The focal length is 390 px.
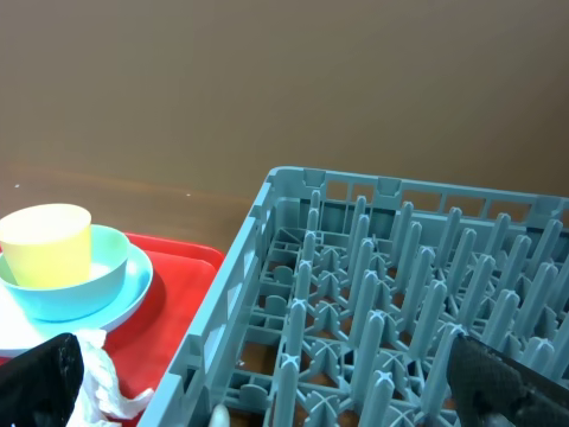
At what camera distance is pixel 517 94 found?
0.529m

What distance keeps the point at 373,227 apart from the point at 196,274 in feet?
0.763

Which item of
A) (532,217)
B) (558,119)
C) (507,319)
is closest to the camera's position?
(507,319)

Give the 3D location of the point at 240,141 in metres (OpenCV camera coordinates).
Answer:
(-0.073, -0.116, 0.619)

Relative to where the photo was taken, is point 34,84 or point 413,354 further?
point 34,84

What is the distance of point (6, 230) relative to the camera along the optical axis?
0.313 meters

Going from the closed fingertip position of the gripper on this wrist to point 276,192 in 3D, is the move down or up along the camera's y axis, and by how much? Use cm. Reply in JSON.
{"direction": "up", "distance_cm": 6.0}

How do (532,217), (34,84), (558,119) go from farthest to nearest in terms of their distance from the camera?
(34,84) > (558,119) > (532,217)

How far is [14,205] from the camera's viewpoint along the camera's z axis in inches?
21.90

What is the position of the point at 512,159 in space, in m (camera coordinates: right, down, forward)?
(0.326, -0.077, 0.564)

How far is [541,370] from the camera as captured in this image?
308 millimetres

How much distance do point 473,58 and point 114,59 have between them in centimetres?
53.0

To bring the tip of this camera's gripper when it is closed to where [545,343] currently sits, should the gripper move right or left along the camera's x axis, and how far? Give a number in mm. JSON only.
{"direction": "right", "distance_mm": 205}

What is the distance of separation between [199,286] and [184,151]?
0.304m

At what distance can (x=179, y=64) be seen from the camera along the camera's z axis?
584 mm

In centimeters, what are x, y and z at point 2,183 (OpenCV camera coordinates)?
(-48.2, -5.2, 62.9)

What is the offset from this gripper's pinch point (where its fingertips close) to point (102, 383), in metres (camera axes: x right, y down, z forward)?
(-0.113, 0.076, 0.148)

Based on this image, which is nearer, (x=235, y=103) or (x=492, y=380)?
(x=492, y=380)

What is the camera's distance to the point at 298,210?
0.500m

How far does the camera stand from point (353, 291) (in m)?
0.383

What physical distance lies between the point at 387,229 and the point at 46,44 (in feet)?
1.999

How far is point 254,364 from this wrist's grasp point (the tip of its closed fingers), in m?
0.253

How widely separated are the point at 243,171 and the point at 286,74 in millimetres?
169

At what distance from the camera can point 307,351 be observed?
0.327m

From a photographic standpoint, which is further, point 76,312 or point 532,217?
point 532,217

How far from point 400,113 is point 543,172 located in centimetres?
22.1

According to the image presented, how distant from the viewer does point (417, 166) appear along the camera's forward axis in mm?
589
